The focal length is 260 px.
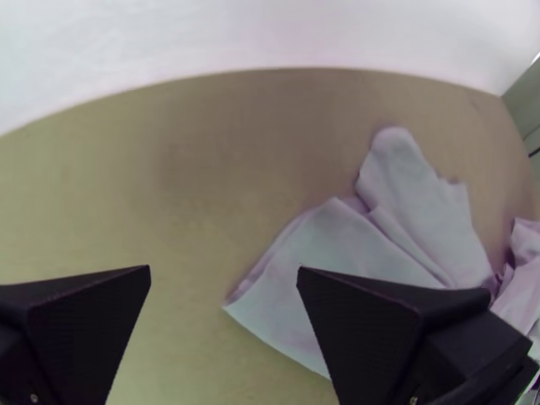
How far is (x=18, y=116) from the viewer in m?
0.14

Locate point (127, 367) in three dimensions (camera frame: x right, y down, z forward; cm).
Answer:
(-8.7, 10.9, 12.4)

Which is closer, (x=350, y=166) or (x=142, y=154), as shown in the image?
(x=142, y=154)

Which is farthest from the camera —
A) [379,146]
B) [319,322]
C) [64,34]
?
[379,146]

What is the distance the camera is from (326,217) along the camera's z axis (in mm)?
184

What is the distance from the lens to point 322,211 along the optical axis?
18.4cm

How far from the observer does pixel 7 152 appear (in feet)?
0.45

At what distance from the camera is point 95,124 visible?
0.17 metres

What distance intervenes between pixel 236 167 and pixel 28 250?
0.17 metres

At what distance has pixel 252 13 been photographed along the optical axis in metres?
0.18

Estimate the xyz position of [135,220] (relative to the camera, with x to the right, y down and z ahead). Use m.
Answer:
(-0.088, 0.012, 0.154)

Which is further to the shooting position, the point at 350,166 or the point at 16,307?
the point at 350,166

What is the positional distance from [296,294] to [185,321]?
74mm

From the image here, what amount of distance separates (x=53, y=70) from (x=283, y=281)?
248 millimetres

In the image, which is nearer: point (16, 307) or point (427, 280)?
point (16, 307)

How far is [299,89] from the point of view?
223mm

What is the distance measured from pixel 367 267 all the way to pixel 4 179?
0.30 m

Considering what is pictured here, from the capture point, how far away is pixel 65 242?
13.6cm

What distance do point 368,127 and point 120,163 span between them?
0.22 m

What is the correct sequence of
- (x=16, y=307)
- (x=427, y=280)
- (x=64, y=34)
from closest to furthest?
(x=16, y=307) < (x=64, y=34) < (x=427, y=280)

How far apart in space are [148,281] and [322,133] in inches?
6.95

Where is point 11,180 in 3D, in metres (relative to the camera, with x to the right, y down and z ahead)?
(-0.209, -0.020, 0.132)

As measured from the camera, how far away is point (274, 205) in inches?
7.16
